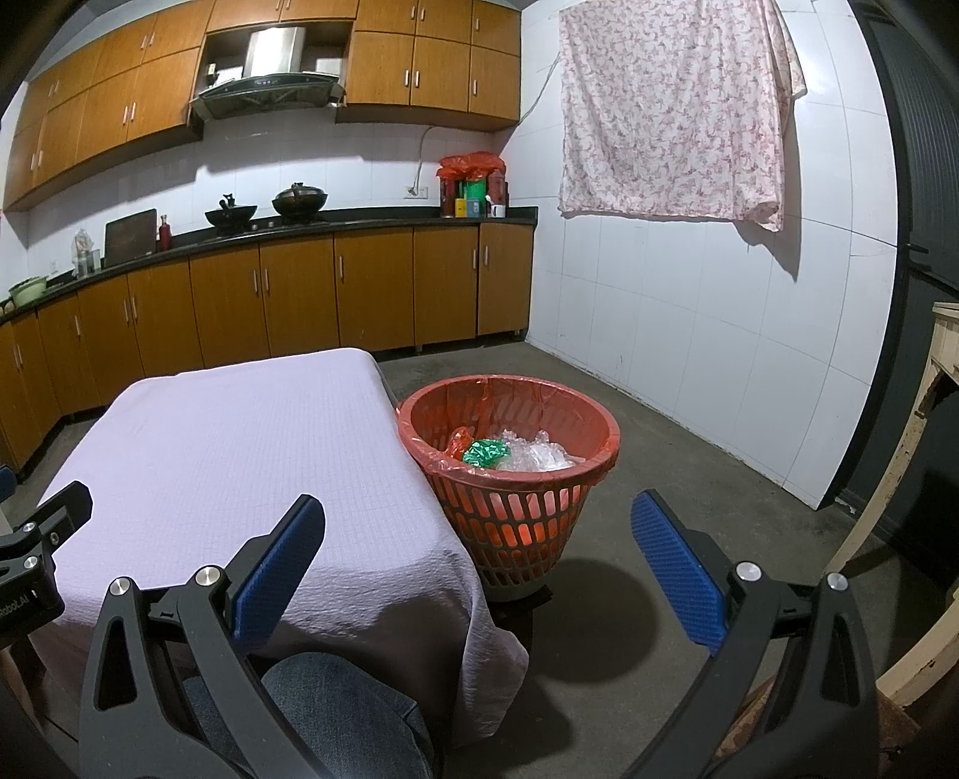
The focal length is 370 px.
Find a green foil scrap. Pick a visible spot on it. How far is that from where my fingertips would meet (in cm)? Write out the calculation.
Where the fingertips would meet: at (482, 491), depth: about 12.9 cm
Green foil scrap: at (482, 450), depth: about 50.5 cm
Forward = object depth - fingertip depth = 50.5 - 12.9 = 37.6 cm
Right of the fingertips: about 0.3 cm
Down from the fingertips: about 4.6 cm
Straight-line distance = sqrt(forward^2 + right^2 + down^2) = sqrt(37.6^2 + 0.3^2 + 4.6^2) = 37.9 cm
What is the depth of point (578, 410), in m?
0.532
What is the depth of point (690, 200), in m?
1.126
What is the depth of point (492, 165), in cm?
211.0
